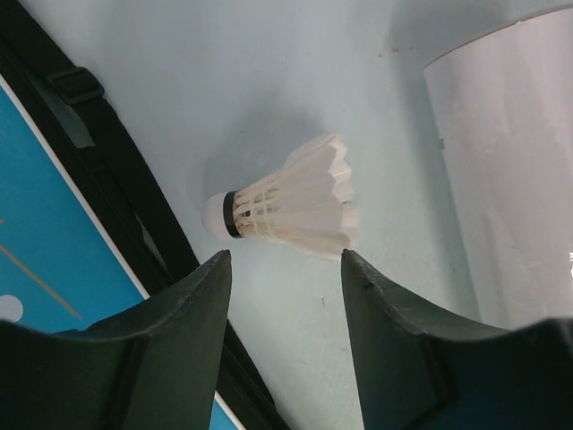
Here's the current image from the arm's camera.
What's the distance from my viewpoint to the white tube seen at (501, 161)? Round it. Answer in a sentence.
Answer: The depth is 15cm.
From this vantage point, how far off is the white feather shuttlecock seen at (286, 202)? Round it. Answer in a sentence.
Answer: I'd say 17cm.
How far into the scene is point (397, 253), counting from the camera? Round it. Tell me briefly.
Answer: About 21cm from the camera.
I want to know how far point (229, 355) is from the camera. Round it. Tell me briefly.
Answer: Maybe 20cm.
